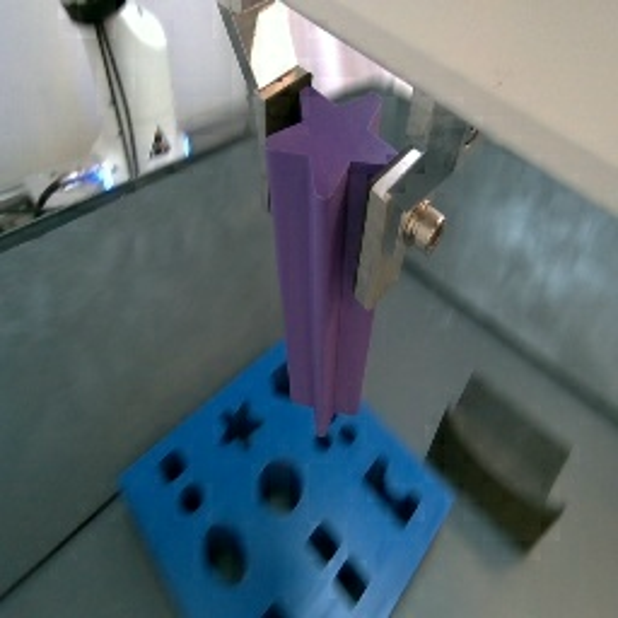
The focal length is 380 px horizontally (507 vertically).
<question>Camera-wise, point [30, 331] or point [254, 49], which is closer?</question>
<answer>Point [254, 49].</answer>
<question>Camera-wise, point [435, 281] or point [293, 493], which is closer?</question>
<answer>Point [293, 493].</answer>
<question>Camera-wise, point [27, 44] or point [225, 512], which is closer?</question>
<answer>Point [225, 512].</answer>
<question>does point [459, 49] sit further than 1.6 inches away from the lens
Answer yes or no.</question>
<answer>Yes.</answer>
